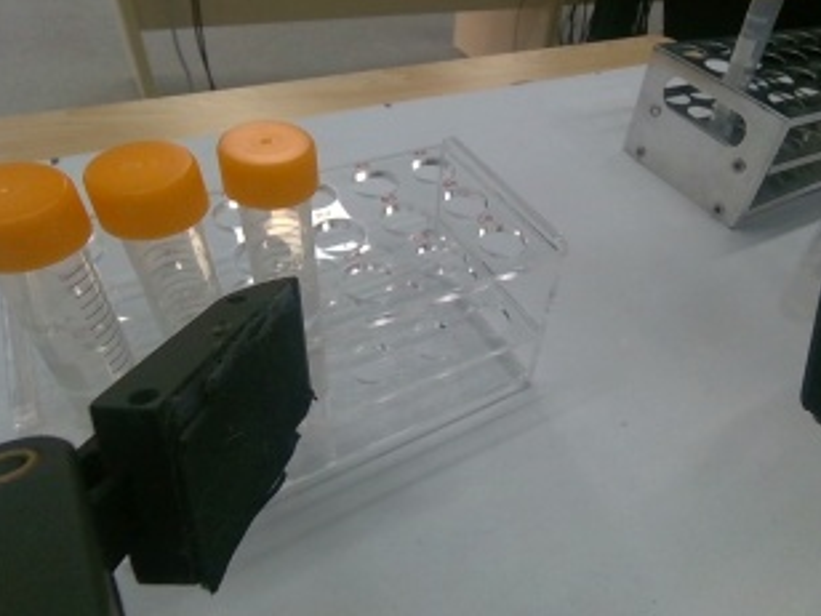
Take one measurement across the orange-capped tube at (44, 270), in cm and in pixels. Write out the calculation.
True span: about 2.0 cm
Edge pixels: (5, 301), (89, 236)
Span in pixels = sqrt((89 - 5)^2 + (301 - 236)^2) = 106 px
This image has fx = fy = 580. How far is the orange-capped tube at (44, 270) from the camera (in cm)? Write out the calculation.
Distance from the camera = focal length * true span / span in pixels = 580 * 2.0 / 106 = 10.9 cm
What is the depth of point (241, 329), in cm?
7.7
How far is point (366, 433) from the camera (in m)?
0.212
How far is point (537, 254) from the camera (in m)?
0.193
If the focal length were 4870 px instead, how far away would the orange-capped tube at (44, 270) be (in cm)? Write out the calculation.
Distance from the camera = focal length * true span / span in pixels = 4870 * 2.0 / 106 = 91.9 cm
